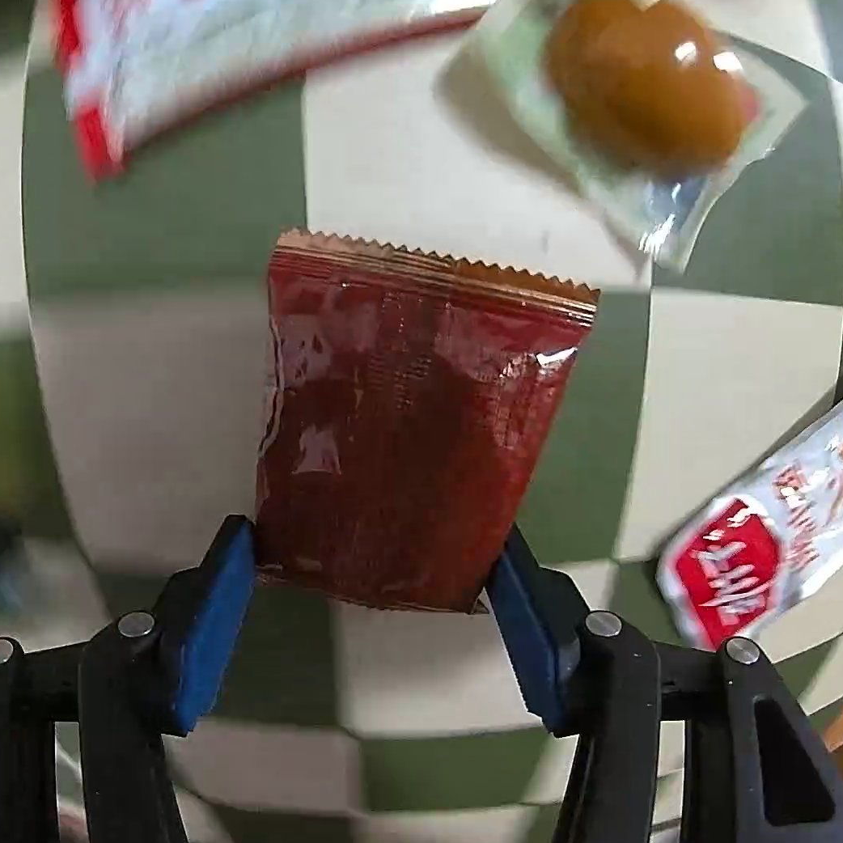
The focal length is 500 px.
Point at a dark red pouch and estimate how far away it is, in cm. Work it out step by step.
Position in the image: (404, 432)
Edges: (267, 404), (539, 456)
Size in pixels = √((539 − 267)² + (456 − 404)²) = 277 px
Real size ≈ 5.8 cm
Distance from the camera = focal length × real size ÷ size in pixels = 500 × 5.8 ÷ 277 = 10.5 cm
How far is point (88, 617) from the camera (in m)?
0.17
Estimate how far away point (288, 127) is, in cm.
11.3
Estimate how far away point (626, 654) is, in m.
0.06
